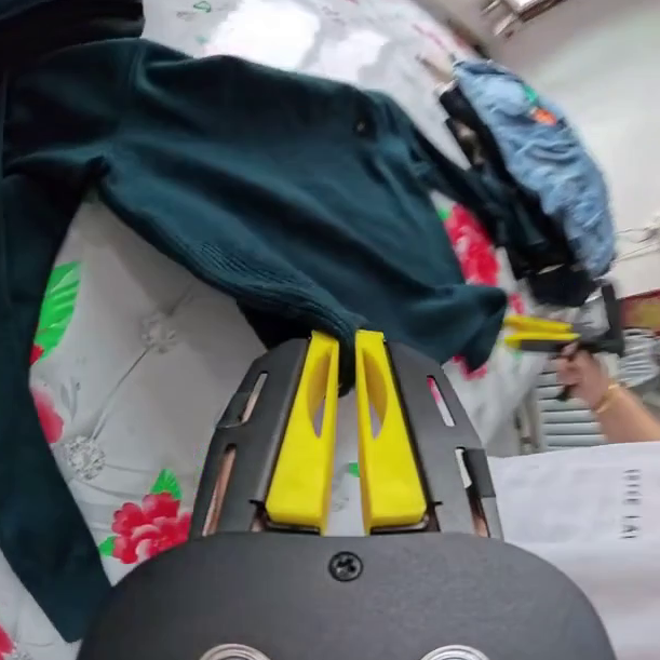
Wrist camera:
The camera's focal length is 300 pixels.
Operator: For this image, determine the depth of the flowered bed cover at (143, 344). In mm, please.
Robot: 233 mm.
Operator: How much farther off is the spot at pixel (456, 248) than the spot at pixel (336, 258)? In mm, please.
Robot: 202 mm.
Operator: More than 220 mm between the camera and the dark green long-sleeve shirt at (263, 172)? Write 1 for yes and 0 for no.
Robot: 1
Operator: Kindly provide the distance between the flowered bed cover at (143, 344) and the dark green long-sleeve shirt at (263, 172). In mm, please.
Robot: 218 mm.
